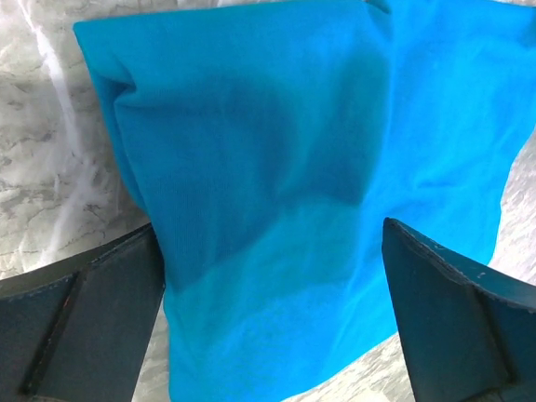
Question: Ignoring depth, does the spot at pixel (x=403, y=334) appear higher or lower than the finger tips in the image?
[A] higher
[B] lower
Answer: [B] lower

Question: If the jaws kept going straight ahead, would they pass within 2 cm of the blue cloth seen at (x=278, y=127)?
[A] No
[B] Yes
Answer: [A] No

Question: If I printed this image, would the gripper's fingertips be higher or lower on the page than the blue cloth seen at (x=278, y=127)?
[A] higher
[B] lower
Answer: [B] lower

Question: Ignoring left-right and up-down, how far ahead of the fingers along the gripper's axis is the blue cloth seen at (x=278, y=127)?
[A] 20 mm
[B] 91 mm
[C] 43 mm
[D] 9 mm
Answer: [A] 20 mm

